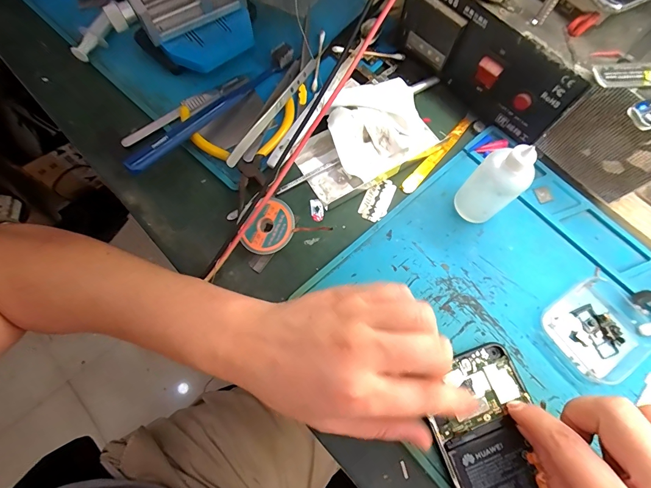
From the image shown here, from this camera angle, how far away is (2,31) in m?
0.39

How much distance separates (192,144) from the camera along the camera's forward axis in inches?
12.21

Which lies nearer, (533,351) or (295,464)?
(533,351)

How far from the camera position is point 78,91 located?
341 mm

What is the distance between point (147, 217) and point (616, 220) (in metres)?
0.40

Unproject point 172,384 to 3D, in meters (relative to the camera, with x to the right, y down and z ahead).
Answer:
(-0.459, 0.421, 1.039)

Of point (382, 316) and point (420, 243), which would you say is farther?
point (420, 243)

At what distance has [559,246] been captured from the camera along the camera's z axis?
28.6cm

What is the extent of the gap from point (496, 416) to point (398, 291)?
11.7cm

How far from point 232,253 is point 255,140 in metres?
0.11

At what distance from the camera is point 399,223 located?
0.959 feet

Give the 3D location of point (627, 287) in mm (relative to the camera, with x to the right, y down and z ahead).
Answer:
(235, 34, 270)

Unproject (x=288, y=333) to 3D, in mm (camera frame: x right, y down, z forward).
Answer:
(-23, 55, 214)

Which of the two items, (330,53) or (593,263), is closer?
(593,263)

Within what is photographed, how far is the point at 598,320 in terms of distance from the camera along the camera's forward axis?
0.864ft

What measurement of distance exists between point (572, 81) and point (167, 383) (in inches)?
45.25

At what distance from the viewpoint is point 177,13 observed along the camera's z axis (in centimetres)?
32.1

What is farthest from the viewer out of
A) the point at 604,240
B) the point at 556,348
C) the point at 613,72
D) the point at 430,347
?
the point at 604,240

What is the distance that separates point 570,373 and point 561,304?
5.0 cm

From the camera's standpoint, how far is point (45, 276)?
24.2 cm

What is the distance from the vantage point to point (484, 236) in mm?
288

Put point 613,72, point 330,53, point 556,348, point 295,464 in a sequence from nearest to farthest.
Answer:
point 613,72 < point 556,348 < point 330,53 < point 295,464

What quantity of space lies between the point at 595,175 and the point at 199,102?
1.164 ft
